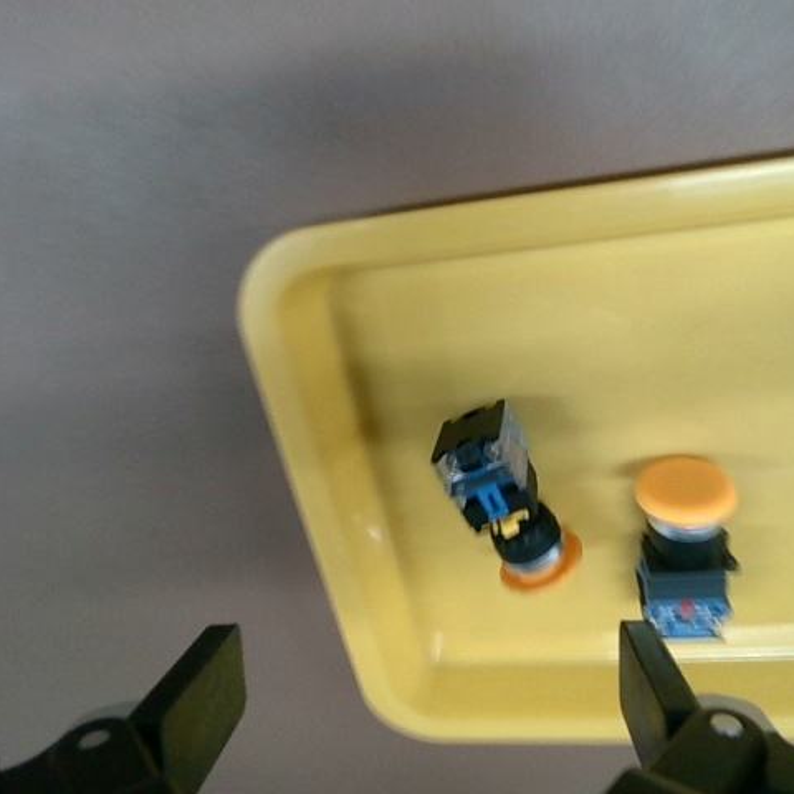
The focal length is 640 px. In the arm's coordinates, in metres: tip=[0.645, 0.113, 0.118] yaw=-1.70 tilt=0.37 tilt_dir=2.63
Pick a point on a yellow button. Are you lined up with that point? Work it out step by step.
Yellow button: at (680, 488)
Where the gripper would land: (477, 450)
Offset right in the image ≈ 0.080 m
Offset up in the image ≈ -0.020 m
Image right, in the arm's axes = (cos(yaw), sin(yaw)) = (cos(-1.70), sin(-1.70)) = (-0.129, -0.992)
Image up, in the arm's axes = (-sin(yaw), cos(yaw)) = (0.992, -0.129)
Move = offset right × image right + offset up × image up = 0.080 × (-0.129, -0.992) + (-0.020) × (0.992, -0.129) = (-0.030, -0.077) m
Goal = tip + move = (0.645, 0.113) + (-0.030, -0.077) = (0.615, 0.036) m
Length of the move = √((-0.030)² + (-0.077)²) = 0.083 m
Lined up (within 0.02 m)? 0.083 ≥ 0.02, so no
